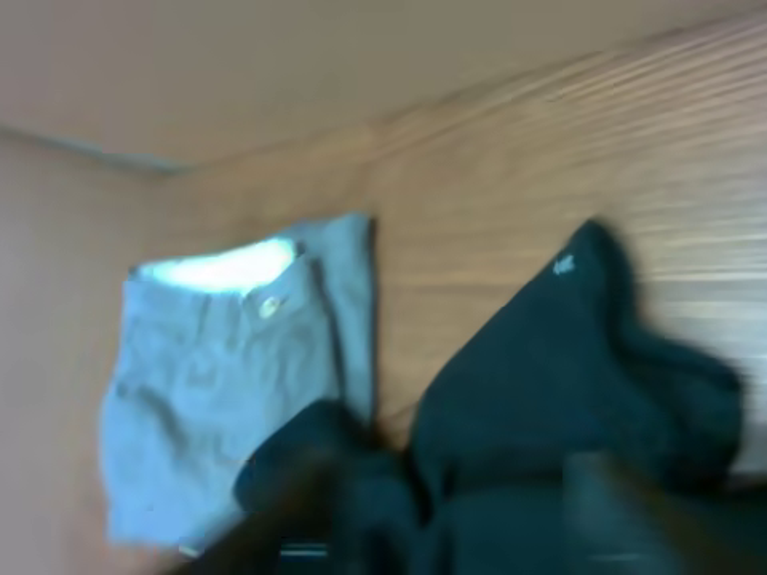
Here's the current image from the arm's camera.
1. If you counted objects on each side of the photo's vertical midline, which side's count, right or left, would include the grey garment @ column 234, row 358?
Left
2. Which half of the picture would contain the grey garment @ column 234, row 358, left or right, after a flip that keeps the left and right edges where they are?
Left
